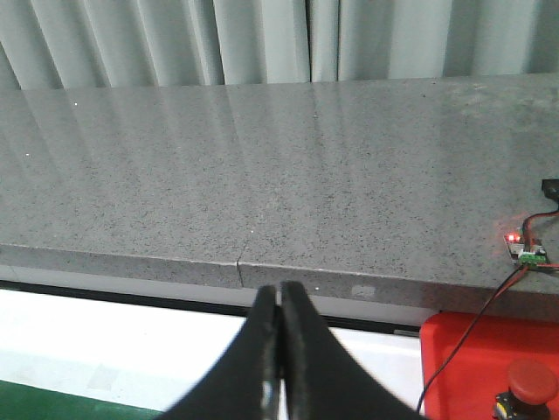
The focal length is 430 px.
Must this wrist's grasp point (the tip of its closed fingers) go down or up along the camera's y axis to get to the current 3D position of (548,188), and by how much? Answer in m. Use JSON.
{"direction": "up", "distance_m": 0.046}

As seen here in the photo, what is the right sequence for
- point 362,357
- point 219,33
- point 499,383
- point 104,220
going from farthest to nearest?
point 219,33, point 104,220, point 362,357, point 499,383

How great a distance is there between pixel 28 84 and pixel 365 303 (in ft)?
3.953

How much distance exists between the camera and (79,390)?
0.482m

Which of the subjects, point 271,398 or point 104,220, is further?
point 104,220

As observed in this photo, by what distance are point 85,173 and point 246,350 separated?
719mm

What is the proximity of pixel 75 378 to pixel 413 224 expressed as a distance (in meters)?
0.429

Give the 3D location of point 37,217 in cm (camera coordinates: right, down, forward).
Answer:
(-34.3, 2.5, 62.1)

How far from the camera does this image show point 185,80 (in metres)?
1.120

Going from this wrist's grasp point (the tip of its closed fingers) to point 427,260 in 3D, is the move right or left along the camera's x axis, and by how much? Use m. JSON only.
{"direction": "right", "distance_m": 0.155}

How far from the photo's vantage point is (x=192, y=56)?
1.073m

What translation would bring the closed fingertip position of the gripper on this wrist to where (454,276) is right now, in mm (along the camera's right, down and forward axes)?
(174, 44, 313)

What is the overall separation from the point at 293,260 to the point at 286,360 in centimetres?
38.8

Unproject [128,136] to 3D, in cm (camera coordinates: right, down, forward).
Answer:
(-28.8, -12.4, 84.0)

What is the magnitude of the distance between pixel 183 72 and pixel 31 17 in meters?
0.441

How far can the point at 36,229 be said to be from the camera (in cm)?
59.5

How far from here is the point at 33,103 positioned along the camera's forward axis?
1.088m

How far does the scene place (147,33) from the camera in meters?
1.048

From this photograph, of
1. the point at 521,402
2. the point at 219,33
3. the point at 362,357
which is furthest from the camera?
the point at 219,33

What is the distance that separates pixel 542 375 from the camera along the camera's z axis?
0.354 m

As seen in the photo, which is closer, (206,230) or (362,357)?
(362,357)

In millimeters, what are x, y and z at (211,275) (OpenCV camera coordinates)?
(-76, 88, 503)

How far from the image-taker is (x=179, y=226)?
56.0cm

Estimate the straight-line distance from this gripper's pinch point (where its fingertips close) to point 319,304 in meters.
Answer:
0.408

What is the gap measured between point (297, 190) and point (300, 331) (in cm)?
51.5

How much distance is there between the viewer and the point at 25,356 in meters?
0.532
